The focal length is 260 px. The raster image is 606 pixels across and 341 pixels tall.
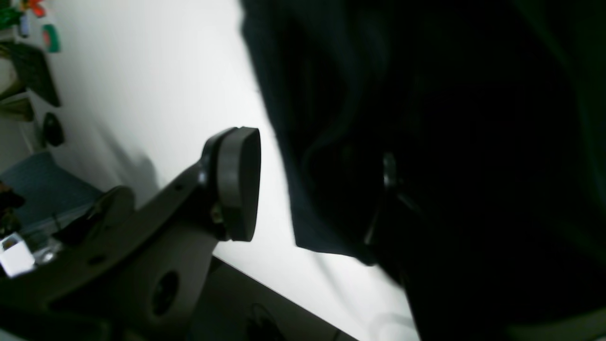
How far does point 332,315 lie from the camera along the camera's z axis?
0.896 ft

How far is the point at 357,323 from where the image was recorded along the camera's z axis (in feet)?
0.840

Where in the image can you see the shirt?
(425, 118)

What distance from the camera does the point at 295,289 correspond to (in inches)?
11.52

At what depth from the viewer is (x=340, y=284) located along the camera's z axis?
252 mm

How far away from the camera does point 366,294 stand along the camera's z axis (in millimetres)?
238

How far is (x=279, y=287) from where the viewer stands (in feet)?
1.016
